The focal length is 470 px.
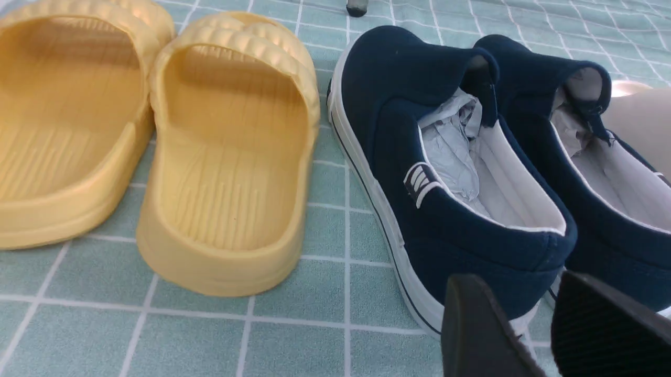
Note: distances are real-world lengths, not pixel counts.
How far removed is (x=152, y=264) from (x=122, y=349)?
0.151 ft

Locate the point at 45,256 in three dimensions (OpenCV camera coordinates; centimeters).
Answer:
(-16.4, 3.5, 26.7)

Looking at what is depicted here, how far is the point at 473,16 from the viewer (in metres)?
0.639

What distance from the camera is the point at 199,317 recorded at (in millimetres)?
270

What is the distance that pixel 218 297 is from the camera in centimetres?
28.1

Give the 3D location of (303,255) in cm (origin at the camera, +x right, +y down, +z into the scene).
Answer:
(-2.3, 4.1, 31.8)

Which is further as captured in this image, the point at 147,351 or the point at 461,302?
the point at 147,351

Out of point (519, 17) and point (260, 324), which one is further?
point (519, 17)

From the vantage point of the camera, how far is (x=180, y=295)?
10.80 inches

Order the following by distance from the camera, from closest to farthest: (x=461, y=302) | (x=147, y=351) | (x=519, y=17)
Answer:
(x=461, y=302) → (x=147, y=351) → (x=519, y=17)

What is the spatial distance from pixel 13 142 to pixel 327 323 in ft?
0.741

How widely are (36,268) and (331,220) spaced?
0.594 ft

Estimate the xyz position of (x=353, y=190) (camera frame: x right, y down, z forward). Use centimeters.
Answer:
(1.2, -0.3, 36.6)

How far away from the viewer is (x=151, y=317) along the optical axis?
262 mm

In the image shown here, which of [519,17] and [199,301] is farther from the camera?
[519,17]

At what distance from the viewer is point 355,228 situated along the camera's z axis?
0.344 meters

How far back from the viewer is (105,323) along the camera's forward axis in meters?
0.253

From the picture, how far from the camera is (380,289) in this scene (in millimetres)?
316

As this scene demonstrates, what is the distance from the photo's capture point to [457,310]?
102 mm

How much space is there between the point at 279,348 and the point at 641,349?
21.5 cm

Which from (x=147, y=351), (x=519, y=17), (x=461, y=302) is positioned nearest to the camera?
(x=461, y=302)

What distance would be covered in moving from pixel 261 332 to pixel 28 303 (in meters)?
0.123
